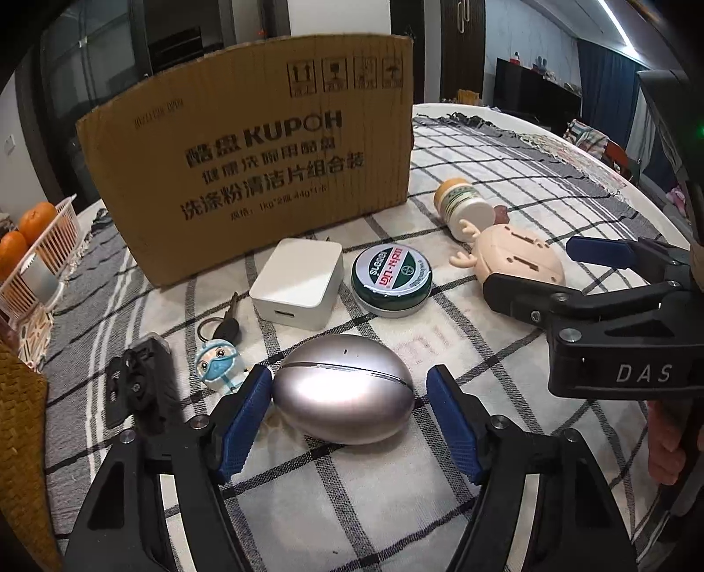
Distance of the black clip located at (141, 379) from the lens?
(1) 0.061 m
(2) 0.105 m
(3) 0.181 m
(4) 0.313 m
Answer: (2)
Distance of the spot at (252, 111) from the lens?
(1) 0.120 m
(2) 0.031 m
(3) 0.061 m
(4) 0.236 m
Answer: (1)
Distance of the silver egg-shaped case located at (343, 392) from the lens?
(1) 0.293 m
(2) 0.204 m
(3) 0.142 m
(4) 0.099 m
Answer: (4)
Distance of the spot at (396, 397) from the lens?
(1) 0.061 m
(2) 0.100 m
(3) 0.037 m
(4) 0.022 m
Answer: (2)
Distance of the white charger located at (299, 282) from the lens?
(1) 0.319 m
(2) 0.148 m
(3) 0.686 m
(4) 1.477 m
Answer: (2)
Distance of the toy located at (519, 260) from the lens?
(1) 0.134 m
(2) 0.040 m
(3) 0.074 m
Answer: (1)
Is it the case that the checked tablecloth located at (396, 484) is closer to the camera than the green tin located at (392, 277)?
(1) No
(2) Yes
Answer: (2)
